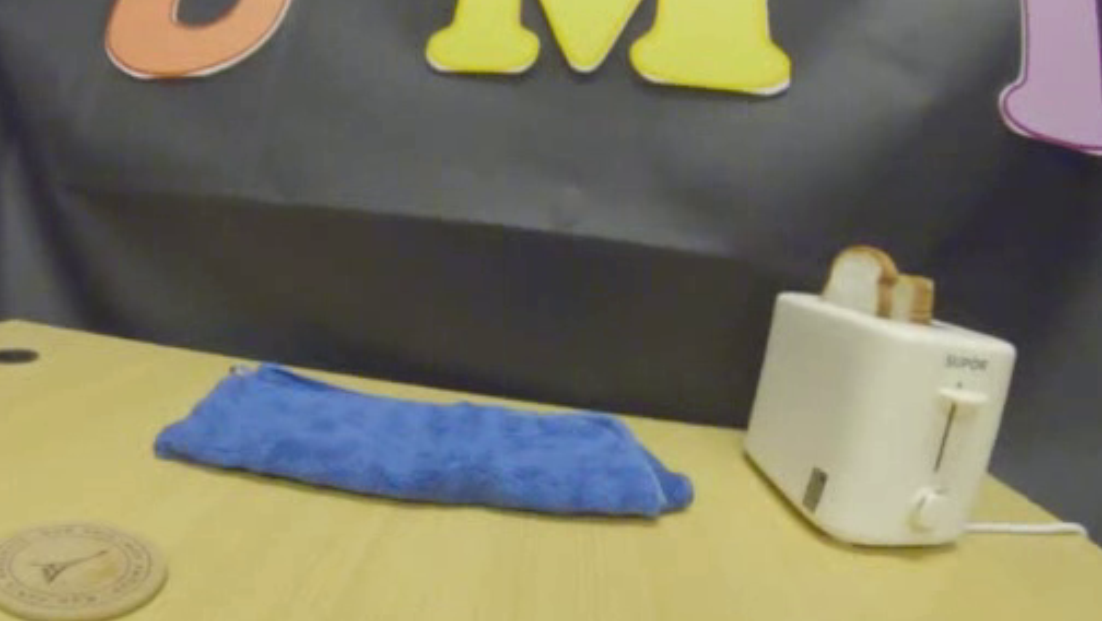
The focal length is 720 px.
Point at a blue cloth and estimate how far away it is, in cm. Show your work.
Location: (425, 444)
Endpoints: (191, 412), (692, 487)
Span in pixels = √((692 - 191)² + (487 - 412)²) = 507 px
Actual span ≈ 35.4 cm
Distance = focal length × actual span / span in pixels = 720 × 35.4 / 507 = 50.3 cm
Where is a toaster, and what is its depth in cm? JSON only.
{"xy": [875, 412], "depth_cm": 40.2}
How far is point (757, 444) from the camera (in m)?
0.568
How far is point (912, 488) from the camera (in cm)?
39.9
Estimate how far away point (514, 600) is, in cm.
32.9
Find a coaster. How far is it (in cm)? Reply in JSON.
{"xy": [73, 571], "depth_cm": 28.5}
